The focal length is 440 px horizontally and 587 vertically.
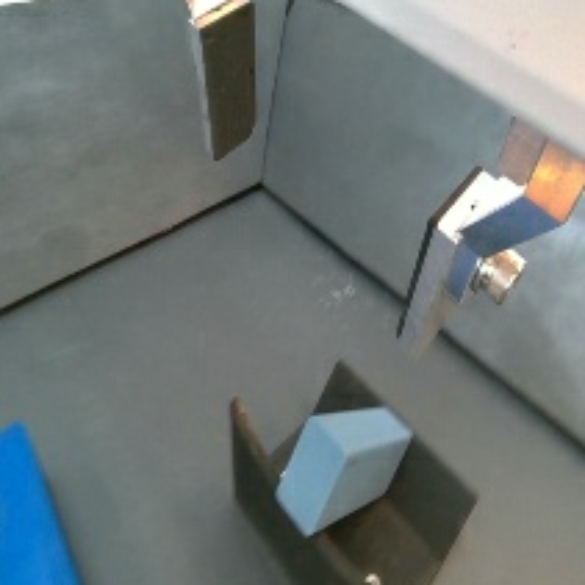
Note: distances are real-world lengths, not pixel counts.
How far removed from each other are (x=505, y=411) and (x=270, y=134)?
370 mm

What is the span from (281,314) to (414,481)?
0.18 m

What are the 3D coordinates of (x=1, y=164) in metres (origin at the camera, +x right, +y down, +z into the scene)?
(-0.273, -0.090, 0.402)

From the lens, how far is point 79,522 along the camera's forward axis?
281 mm

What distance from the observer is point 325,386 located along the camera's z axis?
33.6 cm

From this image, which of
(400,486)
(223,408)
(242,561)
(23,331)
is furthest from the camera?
(23,331)

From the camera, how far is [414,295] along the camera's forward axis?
11.4 cm

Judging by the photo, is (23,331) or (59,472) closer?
(59,472)

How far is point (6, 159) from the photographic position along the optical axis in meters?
0.41

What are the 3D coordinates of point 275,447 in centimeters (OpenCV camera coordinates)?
(-1.3, 8.8, 32.7)

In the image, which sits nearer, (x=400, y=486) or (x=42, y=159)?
(x=400, y=486)

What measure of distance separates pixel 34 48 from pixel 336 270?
0.35m

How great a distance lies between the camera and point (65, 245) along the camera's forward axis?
0.42m

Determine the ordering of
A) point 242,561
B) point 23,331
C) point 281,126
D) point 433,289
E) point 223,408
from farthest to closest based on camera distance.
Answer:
1. point 281,126
2. point 23,331
3. point 223,408
4. point 242,561
5. point 433,289

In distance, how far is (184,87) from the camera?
20.10 inches

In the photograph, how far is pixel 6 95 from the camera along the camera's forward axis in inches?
16.18

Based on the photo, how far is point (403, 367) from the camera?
386mm

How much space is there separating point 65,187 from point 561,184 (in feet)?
1.47

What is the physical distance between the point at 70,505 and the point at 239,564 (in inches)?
4.74

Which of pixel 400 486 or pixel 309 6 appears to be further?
pixel 309 6

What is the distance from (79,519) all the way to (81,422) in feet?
0.21

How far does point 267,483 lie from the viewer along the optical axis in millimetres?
247

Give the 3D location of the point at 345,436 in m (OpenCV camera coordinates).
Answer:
(0.027, 0.056, 0.223)
